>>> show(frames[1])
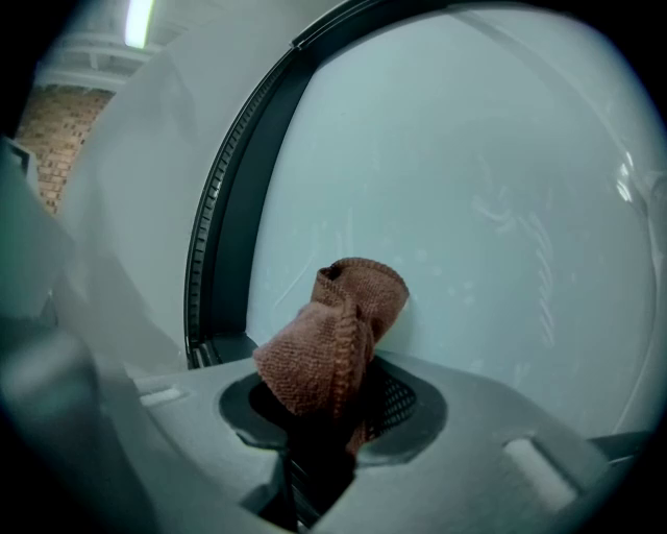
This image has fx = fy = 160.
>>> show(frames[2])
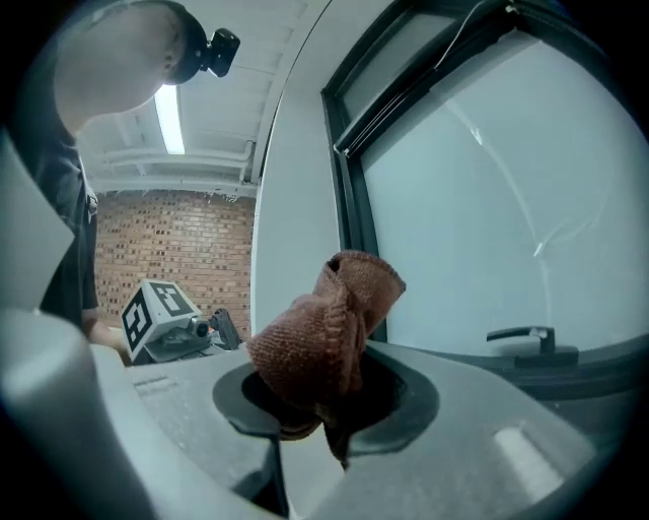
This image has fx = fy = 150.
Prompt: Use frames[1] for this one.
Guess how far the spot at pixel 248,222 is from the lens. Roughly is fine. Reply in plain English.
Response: The depth is 23 cm.

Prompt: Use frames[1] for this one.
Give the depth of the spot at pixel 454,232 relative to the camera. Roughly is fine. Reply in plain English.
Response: 7 cm or so.

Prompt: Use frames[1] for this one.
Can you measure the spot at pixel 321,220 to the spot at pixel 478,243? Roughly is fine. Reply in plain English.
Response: My estimate is 12 cm.

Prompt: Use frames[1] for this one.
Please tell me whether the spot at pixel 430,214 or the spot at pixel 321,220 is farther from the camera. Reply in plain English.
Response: It would be the spot at pixel 321,220.

